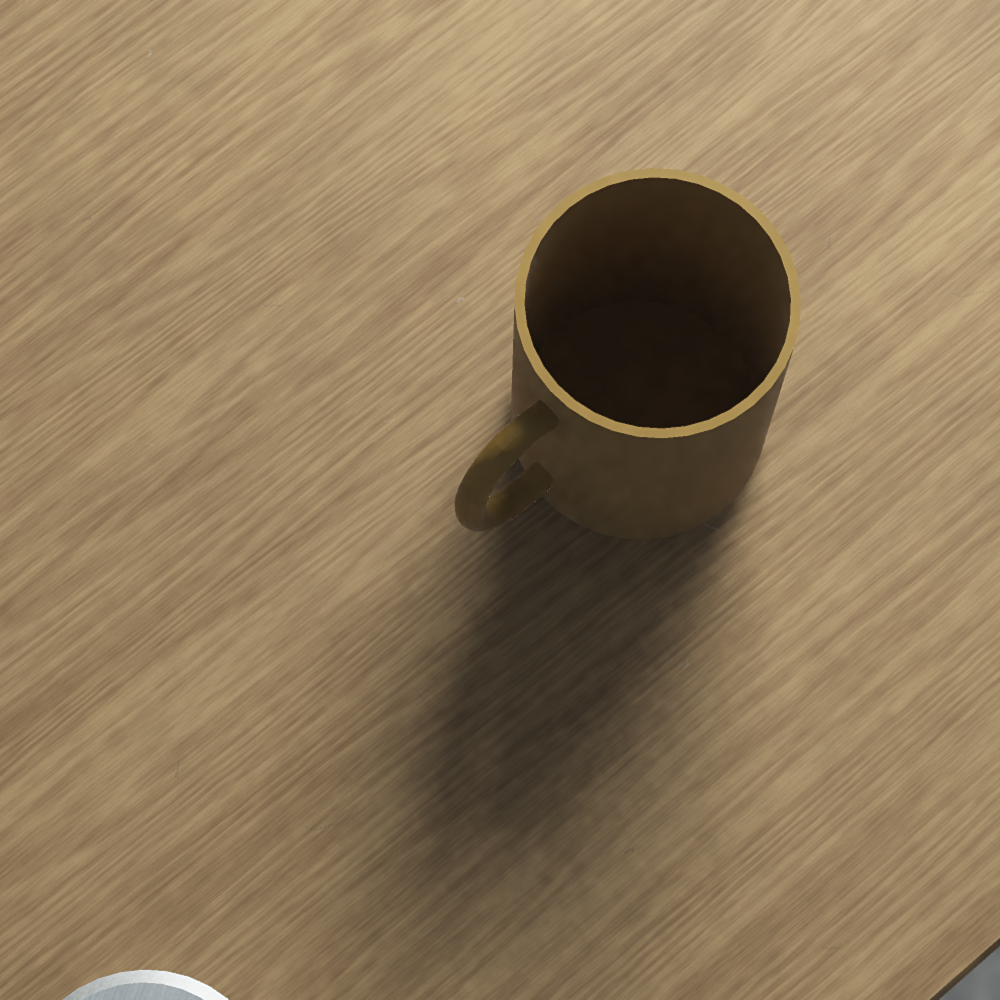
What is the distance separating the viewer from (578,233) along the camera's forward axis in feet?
3.027

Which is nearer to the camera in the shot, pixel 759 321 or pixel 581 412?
pixel 581 412

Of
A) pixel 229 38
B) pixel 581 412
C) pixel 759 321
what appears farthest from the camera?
pixel 229 38

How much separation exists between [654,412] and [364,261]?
0.370 feet

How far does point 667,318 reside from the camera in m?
1.001

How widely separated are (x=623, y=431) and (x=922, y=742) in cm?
16.8

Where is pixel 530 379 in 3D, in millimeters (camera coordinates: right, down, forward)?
(9, -36, 895)

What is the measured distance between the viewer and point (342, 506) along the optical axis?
986mm

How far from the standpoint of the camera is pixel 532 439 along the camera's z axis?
892mm

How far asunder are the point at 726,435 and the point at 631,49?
199 millimetres

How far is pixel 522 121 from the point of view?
1025mm

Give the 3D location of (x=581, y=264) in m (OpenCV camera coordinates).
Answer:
(0.026, -0.076, 0.953)

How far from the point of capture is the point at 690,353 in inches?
39.26

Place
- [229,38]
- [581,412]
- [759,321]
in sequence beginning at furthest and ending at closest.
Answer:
[229,38], [759,321], [581,412]

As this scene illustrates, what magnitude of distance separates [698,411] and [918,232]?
0.102 m

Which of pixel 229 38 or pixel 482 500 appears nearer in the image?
pixel 482 500

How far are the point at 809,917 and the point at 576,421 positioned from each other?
0.612 feet

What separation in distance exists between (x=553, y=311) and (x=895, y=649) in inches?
6.24

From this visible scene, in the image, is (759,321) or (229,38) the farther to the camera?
(229,38)

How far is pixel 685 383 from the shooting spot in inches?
39.15

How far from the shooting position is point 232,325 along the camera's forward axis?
1.003 meters

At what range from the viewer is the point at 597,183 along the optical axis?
2.942ft

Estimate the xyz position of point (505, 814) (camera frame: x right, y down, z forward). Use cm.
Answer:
(0.2, 10.2, 95.7)
